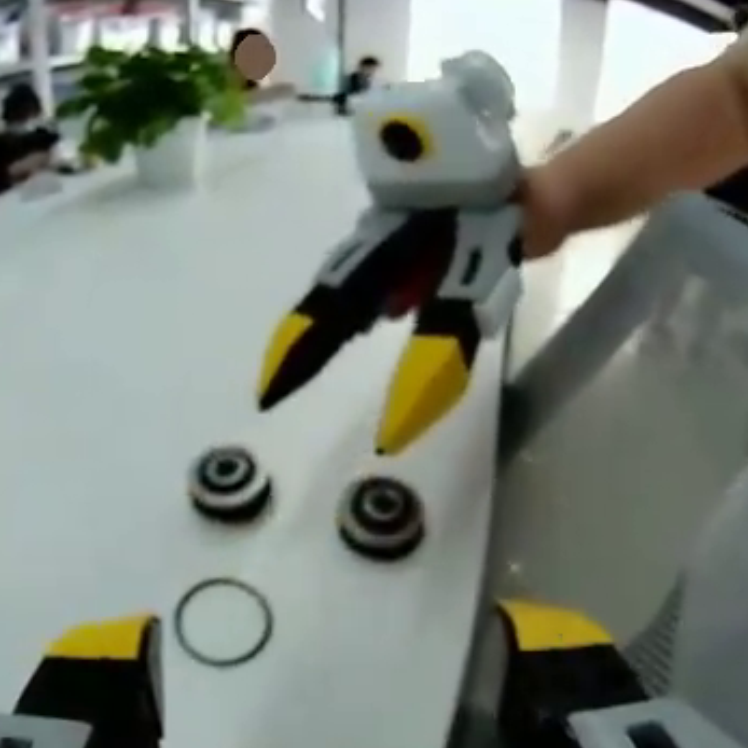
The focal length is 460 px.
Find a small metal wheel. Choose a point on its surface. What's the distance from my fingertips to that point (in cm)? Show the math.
Where the fingertips would meet: pixel (330, 618), depth ~ 11.6 cm
Small metal wheel: pixel (378, 511), depth ~ 21.0 cm
Ahead = object depth - fingertip depth = 21.0 - 11.6 = 9.4 cm
Right of the fingertips ~ 2.5 cm
Down from the fingertips ~ -0.8 cm
Total distance = sqrt(ahead**2 + right**2 + down**2) = sqrt(9.4**2 + 2.5**2 + (-0.8)**2) = 9.8 cm
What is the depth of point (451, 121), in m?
0.165
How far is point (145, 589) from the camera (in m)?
0.196
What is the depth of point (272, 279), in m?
0.436
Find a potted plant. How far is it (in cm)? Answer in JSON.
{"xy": [147, 100], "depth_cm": 60.9}
